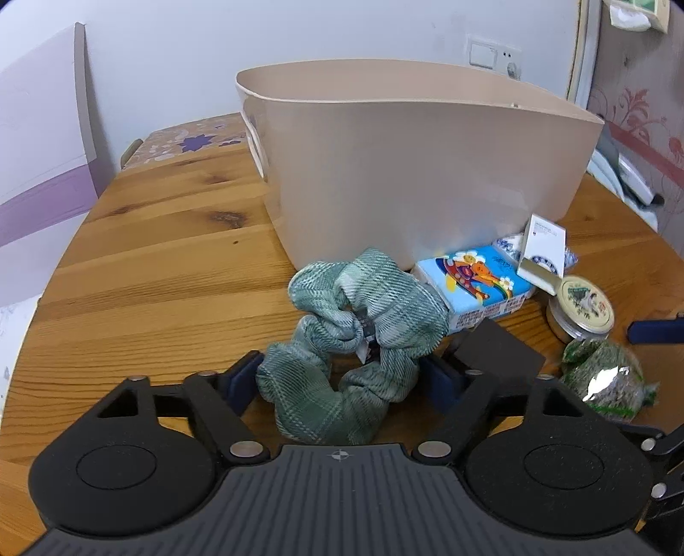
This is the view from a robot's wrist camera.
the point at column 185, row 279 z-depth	0.21 m.
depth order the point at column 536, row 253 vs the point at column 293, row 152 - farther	The point at column 536, row 253.
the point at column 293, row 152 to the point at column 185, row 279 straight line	0.13 m.
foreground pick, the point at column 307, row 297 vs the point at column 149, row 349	The point at column 307, row 297.
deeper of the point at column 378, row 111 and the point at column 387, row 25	The point at column 387, row 25.
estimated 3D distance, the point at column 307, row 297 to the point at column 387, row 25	0.62 m.
